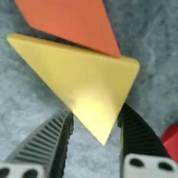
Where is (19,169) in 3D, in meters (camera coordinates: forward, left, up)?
(0.070, 0.029, -0.033)

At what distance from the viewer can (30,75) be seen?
9.5 centimetres

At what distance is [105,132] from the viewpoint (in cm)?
12.3

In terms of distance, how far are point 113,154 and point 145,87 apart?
0.222ft

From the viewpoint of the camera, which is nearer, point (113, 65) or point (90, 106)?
point (113, 65)

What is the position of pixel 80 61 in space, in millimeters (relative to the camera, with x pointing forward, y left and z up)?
(87, 4, 14)

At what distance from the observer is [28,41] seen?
0.269ft

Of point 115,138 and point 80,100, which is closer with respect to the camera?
point 80,100

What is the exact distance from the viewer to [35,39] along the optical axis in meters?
0.084

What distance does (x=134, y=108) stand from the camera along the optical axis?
0.377 feet

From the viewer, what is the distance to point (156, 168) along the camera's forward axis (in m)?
0.071

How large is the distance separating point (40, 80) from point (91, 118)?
0.042 m

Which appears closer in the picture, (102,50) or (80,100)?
(102,50)

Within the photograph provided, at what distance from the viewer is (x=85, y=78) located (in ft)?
0.308

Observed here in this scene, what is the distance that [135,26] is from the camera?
0.085 meters

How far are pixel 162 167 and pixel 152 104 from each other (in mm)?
48

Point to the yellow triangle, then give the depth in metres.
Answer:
(80, 83), 0.097 metres

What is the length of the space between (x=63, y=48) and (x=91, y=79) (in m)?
0.023
